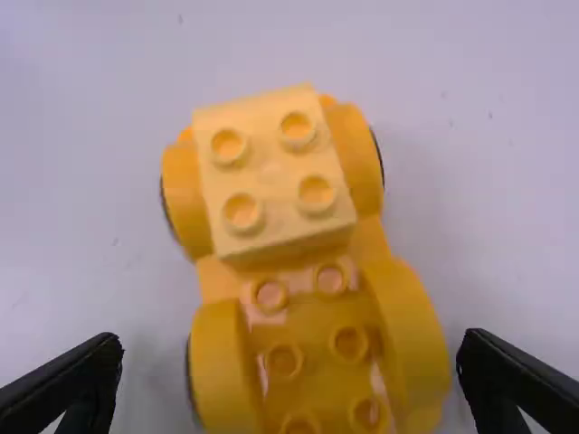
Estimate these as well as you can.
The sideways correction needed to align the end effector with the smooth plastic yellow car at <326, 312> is 8 mm right.
